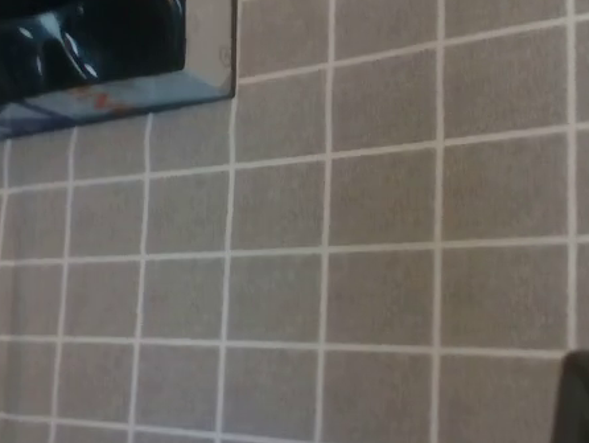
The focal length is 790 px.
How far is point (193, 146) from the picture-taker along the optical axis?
1.207ft

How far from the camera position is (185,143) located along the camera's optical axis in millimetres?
370

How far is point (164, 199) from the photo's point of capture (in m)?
0.371

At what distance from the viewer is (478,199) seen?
0.973ft

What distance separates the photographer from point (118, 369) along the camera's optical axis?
0.367 meters

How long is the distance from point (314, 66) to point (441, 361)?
0.446ft

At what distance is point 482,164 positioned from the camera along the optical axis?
29.8cm

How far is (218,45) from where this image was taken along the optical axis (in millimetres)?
358

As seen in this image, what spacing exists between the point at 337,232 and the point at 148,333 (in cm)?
10.4

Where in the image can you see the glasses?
[69,41]

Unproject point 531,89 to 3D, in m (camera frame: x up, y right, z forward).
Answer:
(0.048, 0.087, 0.294)

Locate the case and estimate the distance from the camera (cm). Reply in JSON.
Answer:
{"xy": [210, 32], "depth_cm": 35.5}

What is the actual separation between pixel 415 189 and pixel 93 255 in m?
0.166

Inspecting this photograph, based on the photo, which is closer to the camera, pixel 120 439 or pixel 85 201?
pixel 120 439

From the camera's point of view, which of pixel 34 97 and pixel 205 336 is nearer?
pixel 205 336

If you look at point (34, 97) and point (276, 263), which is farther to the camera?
point (34, 97)

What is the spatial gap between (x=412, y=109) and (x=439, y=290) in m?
0.073

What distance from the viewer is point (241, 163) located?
353 mm

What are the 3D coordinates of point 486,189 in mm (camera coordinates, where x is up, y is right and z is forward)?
(12, 71, 295)
